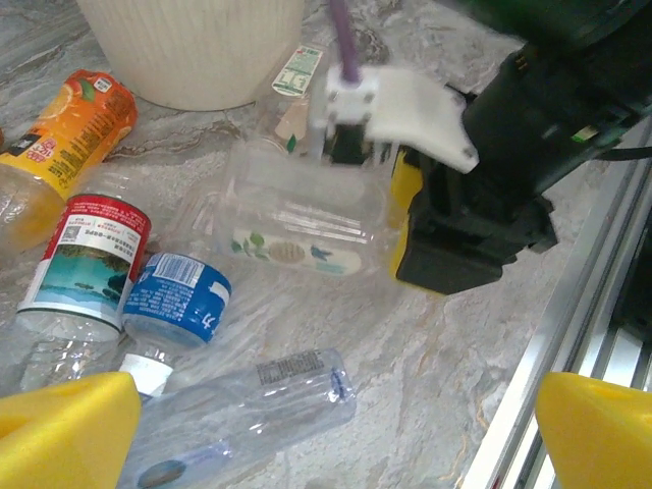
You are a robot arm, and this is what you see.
Prompt: What horizontal direction in the frame should the orange bottle be shifted so that it lines up with the gripper?
Response: Right

Prompt: The gripper stays where it is. In which sideways direction in the picture should the green-and-white label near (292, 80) be moved to line up with it?
Response: Right

Prompt: Determine whether a 43 centimeters forward translation of the gripper moves the fingertips beyond the point level with the green-and-white label. Answer yes or no.
Response: Yes

Prompt: Would 20 centimeters of travel straight ahead put the fingertips short of the orange bottle? Answer yes or no.
Response: Yes

